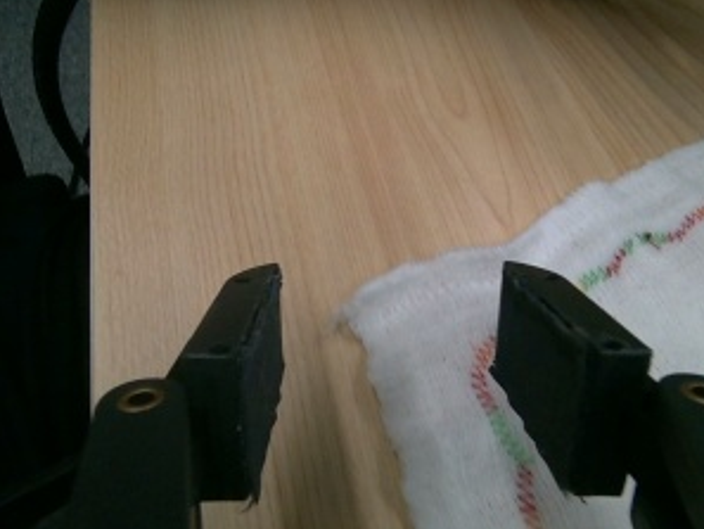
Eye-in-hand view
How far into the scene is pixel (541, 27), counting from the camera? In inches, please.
8.6 inches
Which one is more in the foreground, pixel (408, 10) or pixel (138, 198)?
Pixel (138, 198)
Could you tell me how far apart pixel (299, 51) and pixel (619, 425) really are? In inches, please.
6.7 inches
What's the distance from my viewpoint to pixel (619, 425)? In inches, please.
2.8 inches
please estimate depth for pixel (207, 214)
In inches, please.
6.1 inches
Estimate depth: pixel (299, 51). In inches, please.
7.7 inches
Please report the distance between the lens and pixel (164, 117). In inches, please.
6.8 inches
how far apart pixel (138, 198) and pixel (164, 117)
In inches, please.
1.3 inches
